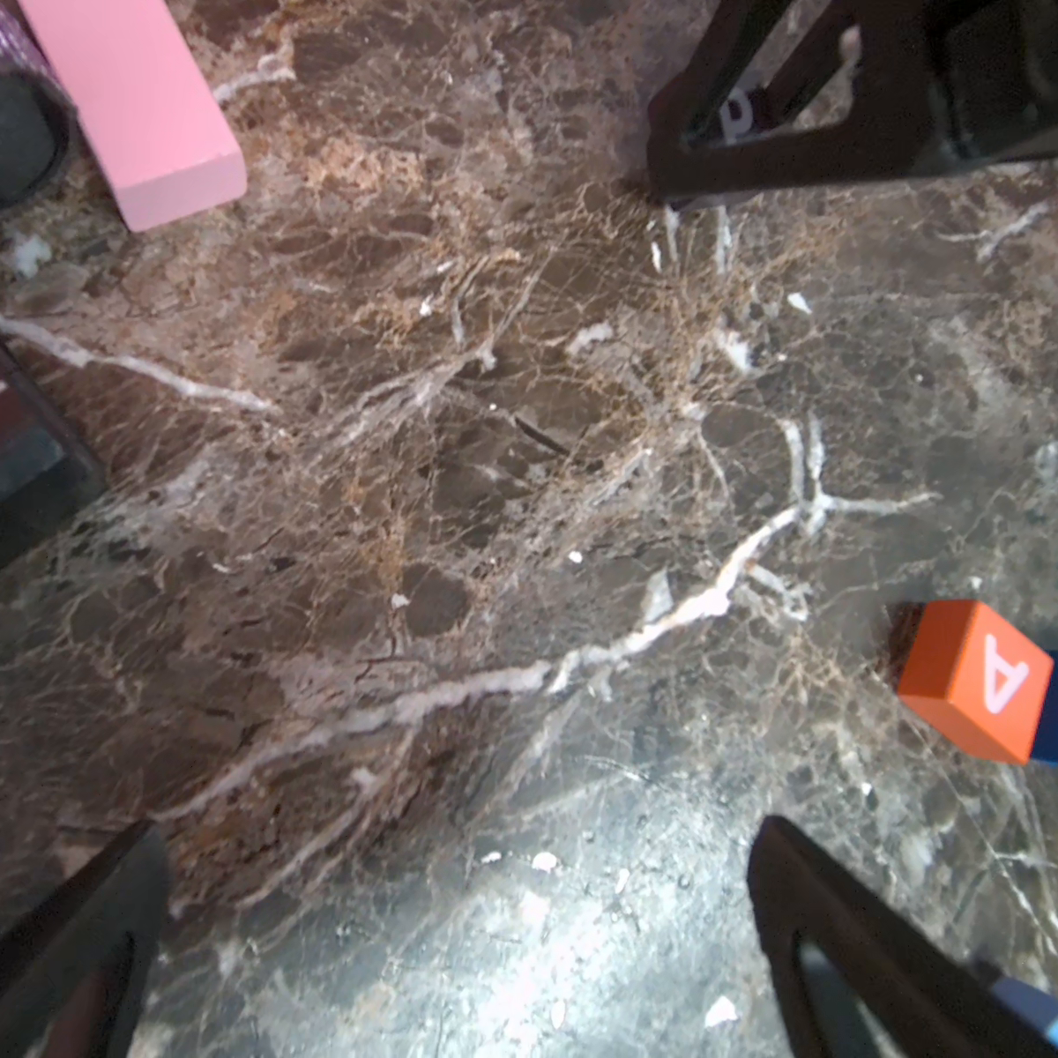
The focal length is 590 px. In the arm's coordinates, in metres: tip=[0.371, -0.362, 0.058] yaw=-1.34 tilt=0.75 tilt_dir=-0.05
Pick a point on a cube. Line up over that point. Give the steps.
Cube: at (975, 681)
Going straight down, the gripper lands at: (413, 801)
Error right in the image: about 0.144 m
Error up in the image: about 0.024 m
Image right, in the arm's axes = (cos(yaw), sin(yaw)) = (cos(-1.34), sin(-1.34)) = (0.229, -0.973)
Image up, in the arm's axes = (-sin(yaw), cos(yaw)) = (0.973, 0.229)
Move = error right * image right + error up * image up = 0.144 * (0.229, -0.973) + 0.024 * (0.973, 0.229) = (0.056, -0.135) m
Target = tip + move = (0.371, -0.362) + (0.056, -0.135) = (0.427, -0.497) m
Length of the move = sqrt(0.056^2 + (-0.135)^2) = 0.146 m
Lined up before moving (within 0.02 m)? 0.146 >= 0.02, so no
